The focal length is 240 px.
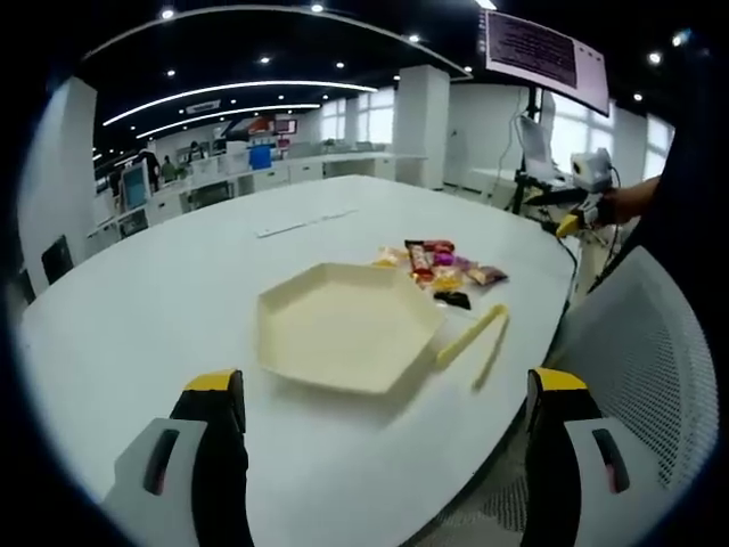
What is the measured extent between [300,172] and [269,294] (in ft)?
8.131

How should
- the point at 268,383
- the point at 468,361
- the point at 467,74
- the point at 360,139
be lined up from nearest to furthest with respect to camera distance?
the point at 268,383
the point at 468,361
the point at 467,74
the point at 360,139

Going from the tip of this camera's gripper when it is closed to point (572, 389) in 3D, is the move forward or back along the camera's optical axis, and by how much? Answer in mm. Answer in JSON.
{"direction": "back", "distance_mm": 55}

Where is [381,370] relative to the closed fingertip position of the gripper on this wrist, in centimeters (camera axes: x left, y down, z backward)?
(-0.3, 4.7, -10.0)

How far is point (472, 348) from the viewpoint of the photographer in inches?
10.04

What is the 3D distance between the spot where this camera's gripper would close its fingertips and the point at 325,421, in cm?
10.6

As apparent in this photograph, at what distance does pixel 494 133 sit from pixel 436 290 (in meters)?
4.841

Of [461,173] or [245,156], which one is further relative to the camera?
[461,173]

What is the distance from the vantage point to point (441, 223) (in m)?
0.614

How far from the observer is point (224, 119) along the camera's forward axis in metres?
4.732

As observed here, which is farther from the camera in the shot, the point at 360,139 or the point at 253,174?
the point at 360,139

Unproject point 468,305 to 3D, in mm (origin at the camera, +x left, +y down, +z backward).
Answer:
(-121, 47, -315)

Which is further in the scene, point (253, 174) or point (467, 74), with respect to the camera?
point (467, 74)

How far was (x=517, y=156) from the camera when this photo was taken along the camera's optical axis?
11.753 feet

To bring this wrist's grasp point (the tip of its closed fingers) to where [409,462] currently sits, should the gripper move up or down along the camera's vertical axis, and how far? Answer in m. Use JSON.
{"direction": "down", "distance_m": 0.100}

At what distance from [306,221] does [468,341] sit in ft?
1.649

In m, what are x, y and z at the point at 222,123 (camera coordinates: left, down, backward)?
(4.471, -4.191, -4.768)

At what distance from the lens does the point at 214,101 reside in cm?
371.8

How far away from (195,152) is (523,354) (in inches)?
256.53

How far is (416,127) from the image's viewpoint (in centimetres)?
391.3

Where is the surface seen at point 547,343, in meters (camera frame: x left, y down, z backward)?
(-0.218, 0.094, -0.250)

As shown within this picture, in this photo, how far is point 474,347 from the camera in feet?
0.841

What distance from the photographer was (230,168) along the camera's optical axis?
194.8 centimetres

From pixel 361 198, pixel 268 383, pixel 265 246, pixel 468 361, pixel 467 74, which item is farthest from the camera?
pixel 467 74

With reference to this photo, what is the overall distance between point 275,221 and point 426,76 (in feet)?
14.802

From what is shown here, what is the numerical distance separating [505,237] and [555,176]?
0.699 m

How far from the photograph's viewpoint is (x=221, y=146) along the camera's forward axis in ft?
15.251
